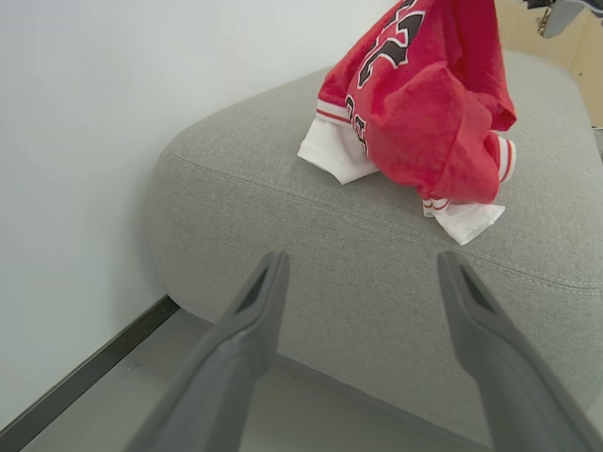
how far away is pixel (120, 311) from the camera in this shot
Give it in centimetres.
59.2
In this image, which is closer: pixel (191, 219) or pixel (250, 83)?
pixel (191, 219)
Depth check: which is nearer the camera, pixel (152, 291) or pixel (313, 273)?
pixel (313, 273)
Of pixel (439, 154) and pixel (270, 138), which is a longer way from the camera?
pixel (270, 138)
How far from pixel (270, 138) is pixel (152, 291) in centimetres?
34.4
